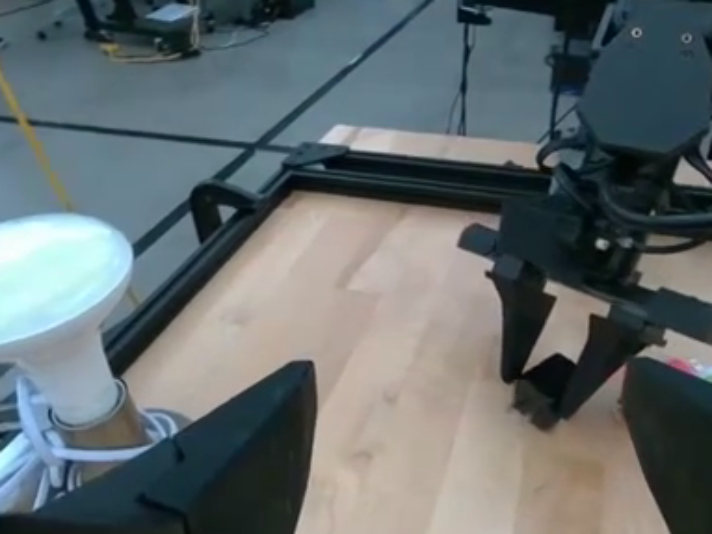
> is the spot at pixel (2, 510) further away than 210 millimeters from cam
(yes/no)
Yes.
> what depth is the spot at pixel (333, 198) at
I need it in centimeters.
About 66.0 centimeters from the camera.
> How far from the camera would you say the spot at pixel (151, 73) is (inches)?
Roughly 153.3 inches.
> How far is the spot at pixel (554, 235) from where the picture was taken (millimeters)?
Roughly 324 millimeters.
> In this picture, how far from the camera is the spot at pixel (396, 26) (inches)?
It's about 172.9 inches away.
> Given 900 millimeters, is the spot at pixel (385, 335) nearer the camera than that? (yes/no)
Yes.
